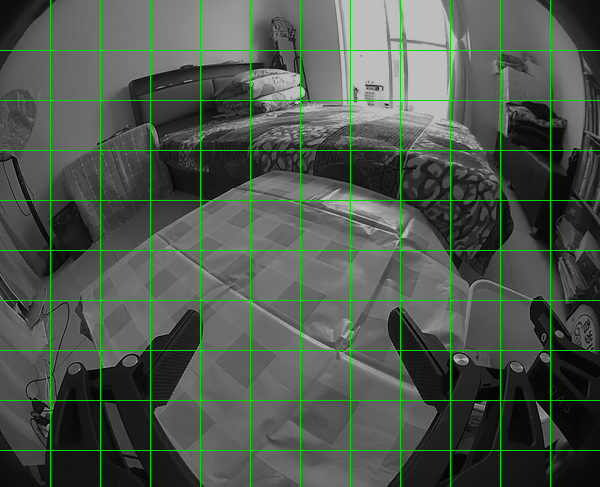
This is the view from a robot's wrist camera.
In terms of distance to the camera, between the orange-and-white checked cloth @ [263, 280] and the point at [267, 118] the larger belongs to the point at [267, 118].
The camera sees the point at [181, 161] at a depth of 110cm.
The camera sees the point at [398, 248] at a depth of 36cm.
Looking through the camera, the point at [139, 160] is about 110cm away.
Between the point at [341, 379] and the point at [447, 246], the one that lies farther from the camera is the point at [447, 246].
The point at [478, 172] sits 43cm from the camera.
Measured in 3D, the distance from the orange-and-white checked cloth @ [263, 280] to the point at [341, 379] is 19cm.
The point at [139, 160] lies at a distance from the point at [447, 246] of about 156cm.
